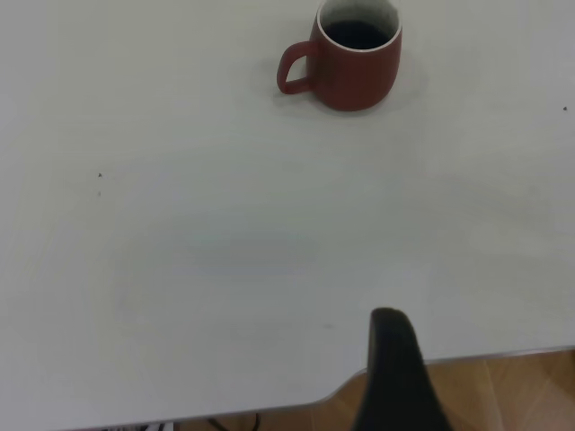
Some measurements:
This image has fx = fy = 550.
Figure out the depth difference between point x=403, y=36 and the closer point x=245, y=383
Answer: 17.0 centimeters more distance.
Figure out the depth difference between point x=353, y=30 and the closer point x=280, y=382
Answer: 11.4 centimeters more distance.
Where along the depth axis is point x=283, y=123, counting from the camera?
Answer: Depth: 56.8 centimeters.
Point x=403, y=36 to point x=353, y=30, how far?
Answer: The distance is about 8.5 centimeters.
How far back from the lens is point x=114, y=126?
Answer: Approximately 56.5 centimeters.
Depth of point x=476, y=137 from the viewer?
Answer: Approximately 56.1 centimeters.
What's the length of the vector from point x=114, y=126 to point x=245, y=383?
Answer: roughly 29.4 centimeters
